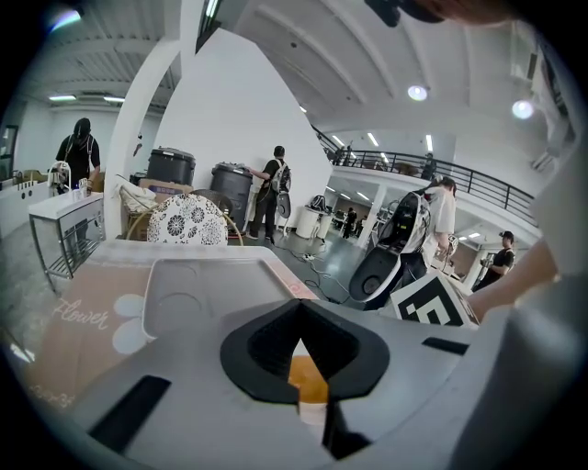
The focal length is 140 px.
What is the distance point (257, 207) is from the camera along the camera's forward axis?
7.146 feet

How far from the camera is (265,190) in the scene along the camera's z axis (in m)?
2.122

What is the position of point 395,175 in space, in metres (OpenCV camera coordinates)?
(3.062, -1.771, 3.547)

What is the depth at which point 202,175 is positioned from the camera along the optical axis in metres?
1.778

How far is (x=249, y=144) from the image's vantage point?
6.716ft

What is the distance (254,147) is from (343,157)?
4.628 m

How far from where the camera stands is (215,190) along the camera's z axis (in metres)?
1.589

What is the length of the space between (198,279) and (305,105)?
7247 millimetres

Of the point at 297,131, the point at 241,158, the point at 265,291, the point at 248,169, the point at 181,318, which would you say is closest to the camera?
the point at 181,318

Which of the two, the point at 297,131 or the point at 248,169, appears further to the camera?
the point at 297,131

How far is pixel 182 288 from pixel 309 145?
3362mm

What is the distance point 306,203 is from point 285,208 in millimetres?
1331

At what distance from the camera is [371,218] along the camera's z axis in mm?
4237

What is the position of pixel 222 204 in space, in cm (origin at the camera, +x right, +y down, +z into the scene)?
(-87.5, -35.2, 154.4)

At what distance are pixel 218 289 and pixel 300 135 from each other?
125.89 inches

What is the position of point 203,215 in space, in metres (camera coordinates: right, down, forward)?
(-0.473, -0.093, 0.636)

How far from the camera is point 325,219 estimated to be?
3566 millimetres

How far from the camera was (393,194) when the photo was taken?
155.23 inches

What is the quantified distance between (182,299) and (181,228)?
51.1 centimetres

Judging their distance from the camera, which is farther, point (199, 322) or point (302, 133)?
point (302, 133)

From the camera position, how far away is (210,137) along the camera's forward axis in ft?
5.396

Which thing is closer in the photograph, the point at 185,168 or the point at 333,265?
the point at 185,168

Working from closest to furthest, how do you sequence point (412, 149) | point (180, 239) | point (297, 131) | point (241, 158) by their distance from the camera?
point (180, 239) → point (241, 158) → point (297, 131) → point (412, 149)
